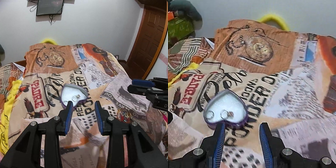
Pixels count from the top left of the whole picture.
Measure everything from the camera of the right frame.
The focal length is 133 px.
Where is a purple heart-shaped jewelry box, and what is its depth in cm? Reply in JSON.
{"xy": [226, 110], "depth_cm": 30.7}
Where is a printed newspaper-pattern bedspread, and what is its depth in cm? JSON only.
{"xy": [309, 102], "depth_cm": 29.8}
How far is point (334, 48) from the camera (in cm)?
51.4
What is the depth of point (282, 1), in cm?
100.8
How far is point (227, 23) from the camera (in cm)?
141.1
